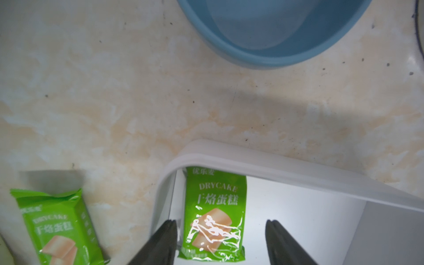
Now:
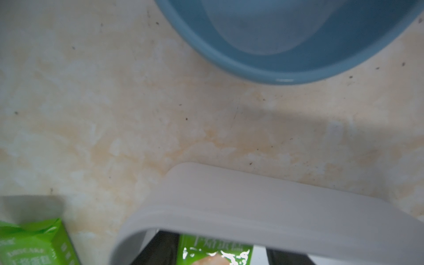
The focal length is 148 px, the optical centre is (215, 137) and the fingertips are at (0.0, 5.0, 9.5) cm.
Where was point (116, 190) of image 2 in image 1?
[131, 164]
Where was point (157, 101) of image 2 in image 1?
[169, 87]
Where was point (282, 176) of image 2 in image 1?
[272, 150]
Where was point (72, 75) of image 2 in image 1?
[98, 64]
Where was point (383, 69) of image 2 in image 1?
[348, 63]
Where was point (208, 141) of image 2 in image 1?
[211, 121]
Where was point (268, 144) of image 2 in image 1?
[260, 123]
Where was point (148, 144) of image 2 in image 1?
[161, 124]
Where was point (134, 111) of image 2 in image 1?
[149, 94]
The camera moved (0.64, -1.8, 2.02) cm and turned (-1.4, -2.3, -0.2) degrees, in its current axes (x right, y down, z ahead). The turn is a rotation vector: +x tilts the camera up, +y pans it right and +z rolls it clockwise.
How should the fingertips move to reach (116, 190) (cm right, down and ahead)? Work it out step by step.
In image 1: (131, 164)
Lens distortion: small
With the camera's turn undone = (131, 164) rotated by (1.4, 2.3, 0.2) degrees = (139, 159)
Parallax in y = 159 − 190 = -31 px
Pixels from centre = 159 − 137 = 22 px
Depth = (focal length × move down − pixels from centre × move ahead) / parallax = (148 × (-1.8) − 22 × 2.02) / (-31) = (-266.4 − 44.44) / (-31) = -310.84 / (-31) = 10.0 cm
Right of the camera ≈ -6.7 cm
Down from the camera ≈ 3.4 cm
From the fingertips = (right, down, depth) − fingertips = (-6.7, 3.4, 10.0) − (0.0, 5.0, 9.5) = (-6.7, -1.6, 0.5) cm
Between the fingers? no
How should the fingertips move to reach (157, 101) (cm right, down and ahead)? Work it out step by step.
In image 1: (169, 87)
Lens distortion: small
With the camera's turn undone = (169, 87) rotated by (1.4, 2.3, 0.2) degrees = (175, 83)
Parallax in x = 175 − 157 = 18 px
Pixels from centre = 175 − 215 = -40 px
Depth = (focal length × move right − pixels from centre × move ahead) / parallax = (148 × 0.64 − (-40) × 2.02) / 18 = (94.72 − (-80.8)) / 18 = 175.52 / 18 = 9.8 cm
Right of the camera ≈ -3.8 cm
Down from the camera ≈ -2.2 cm
From the fingertips = (right, down, depth) − fingertips = (-3.8, -2.2, 9.8) − (0.0, 5.0, 9.5) = (-3.8, -7.2, 0.3) cm
Between the fingers? no
